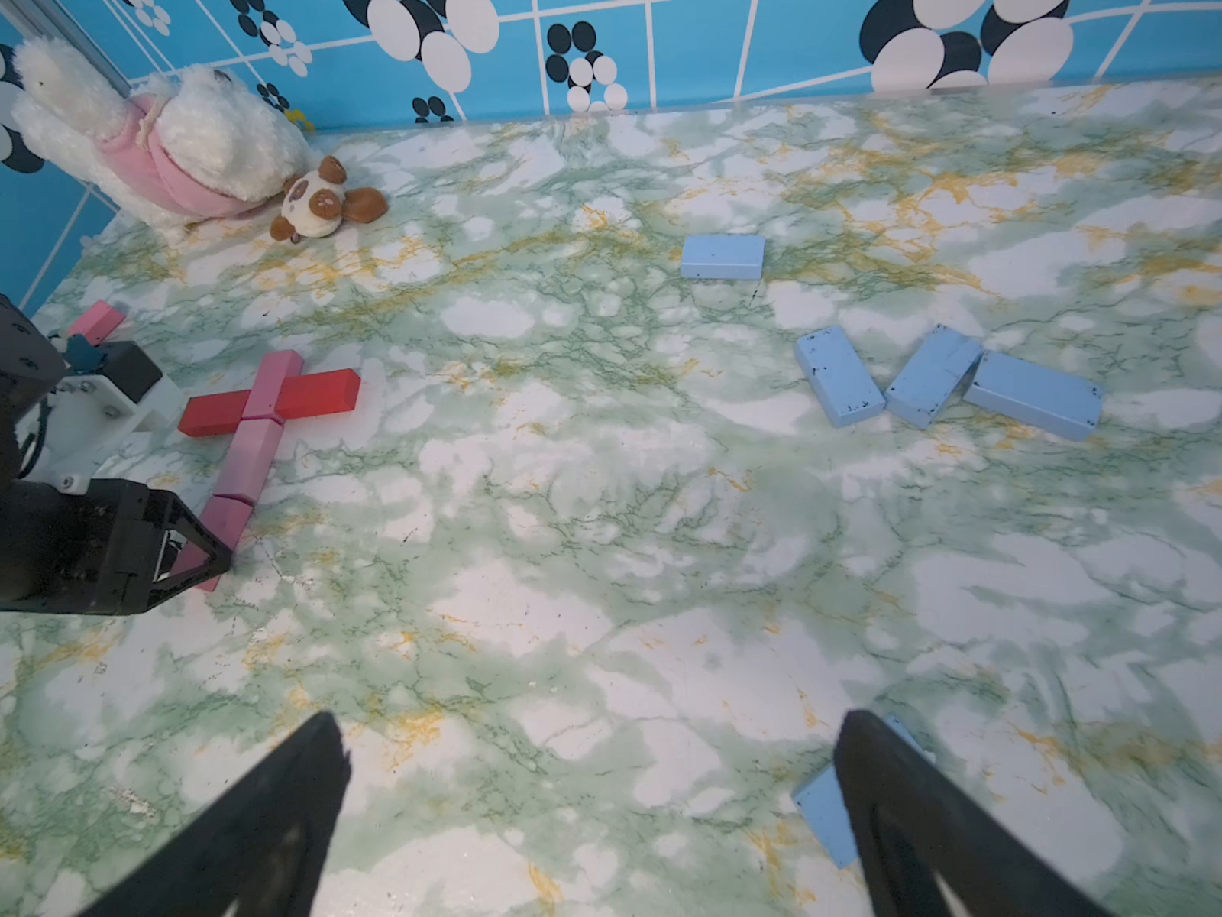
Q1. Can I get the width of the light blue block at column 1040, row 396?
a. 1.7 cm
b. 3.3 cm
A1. b

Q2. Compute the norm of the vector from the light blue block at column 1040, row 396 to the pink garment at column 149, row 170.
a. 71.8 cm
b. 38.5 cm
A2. a

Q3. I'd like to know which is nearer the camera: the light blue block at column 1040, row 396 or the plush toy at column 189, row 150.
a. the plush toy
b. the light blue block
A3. b

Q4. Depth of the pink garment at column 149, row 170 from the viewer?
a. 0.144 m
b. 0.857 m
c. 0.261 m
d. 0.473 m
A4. d

